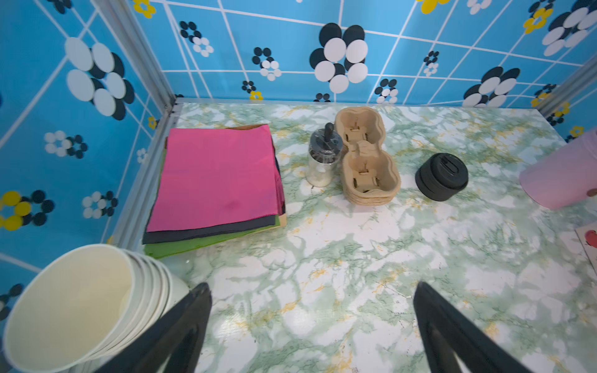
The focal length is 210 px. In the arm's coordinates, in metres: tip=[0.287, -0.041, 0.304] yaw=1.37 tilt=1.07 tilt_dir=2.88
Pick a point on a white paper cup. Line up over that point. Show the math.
White paper cup: pixel (71, 308)
Where the gripper would land: (290, 317)
Offset right in the image ~ -0.218 m
Offset up in the image ~ 0.005 m
Image right, in the arm's axes = (cos(yaw), sin(yaw)) = (cos(1.37), sin(1.37)) = (0.199, 0.980)
Image up, in the arm's axes = (-sin(yaw), cos(yaw)) = (-0.980, 0.199)
Move = offset right * image right + offset up * image up = -0.218 * (0.199, 0.980) + 0.005 * (-0.980, 0.199) = (-0.048, -0.213) m
Target = tip + move = (0.287, -0.041) + (-0.048, -0.213) = (0.239, -0.254) m
Length of the move = sqrt((-0.048)**2 + (-0.213)**2) = 0.218 m
Lined up before the move (within 0.02 m)? 0.218 >= 0.02, so no
